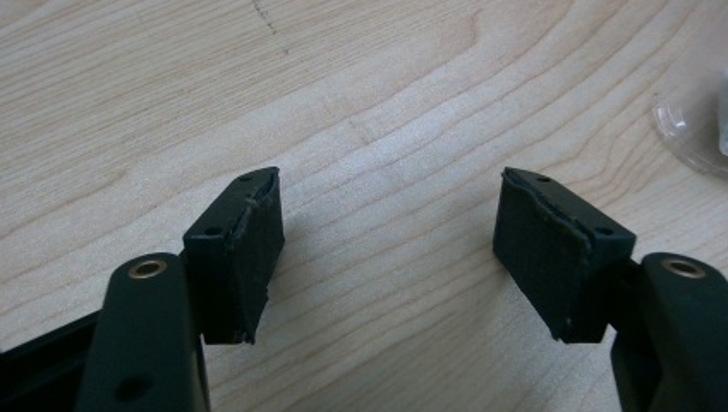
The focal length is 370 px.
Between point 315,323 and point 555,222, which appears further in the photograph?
point 315,323

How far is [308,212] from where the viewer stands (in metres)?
0.108

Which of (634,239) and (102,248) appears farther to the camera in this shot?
(102,248)

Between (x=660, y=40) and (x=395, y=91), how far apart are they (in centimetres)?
10.2

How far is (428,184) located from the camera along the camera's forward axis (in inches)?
4.43

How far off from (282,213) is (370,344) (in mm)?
44

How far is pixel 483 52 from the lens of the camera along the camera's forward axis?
0.436ft

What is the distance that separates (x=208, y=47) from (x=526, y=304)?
133 mm

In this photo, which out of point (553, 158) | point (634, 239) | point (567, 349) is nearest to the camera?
point (634, 239)

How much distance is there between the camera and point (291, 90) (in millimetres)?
125

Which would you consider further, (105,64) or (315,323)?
(105,64)

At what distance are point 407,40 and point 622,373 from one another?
0.117 meters

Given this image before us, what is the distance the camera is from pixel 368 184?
0.112 metres

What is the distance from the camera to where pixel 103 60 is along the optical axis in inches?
5.06

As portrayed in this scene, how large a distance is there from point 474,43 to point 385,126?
49mm

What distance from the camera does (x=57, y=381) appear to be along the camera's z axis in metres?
0.060

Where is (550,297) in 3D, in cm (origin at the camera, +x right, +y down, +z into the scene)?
(3.8, 1.9, 7.5)

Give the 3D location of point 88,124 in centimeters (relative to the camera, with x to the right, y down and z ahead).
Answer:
(-8.8, -2.6, 11.8)

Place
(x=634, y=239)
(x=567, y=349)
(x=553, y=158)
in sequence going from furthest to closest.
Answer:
(x=553, y=158)
(x=567, y=349)
(x=634, y=239)

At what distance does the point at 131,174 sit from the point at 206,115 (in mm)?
29

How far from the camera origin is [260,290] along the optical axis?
79mm

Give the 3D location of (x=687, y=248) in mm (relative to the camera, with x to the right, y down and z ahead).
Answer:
(93, 12, 105)

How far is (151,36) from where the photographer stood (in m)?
0.133
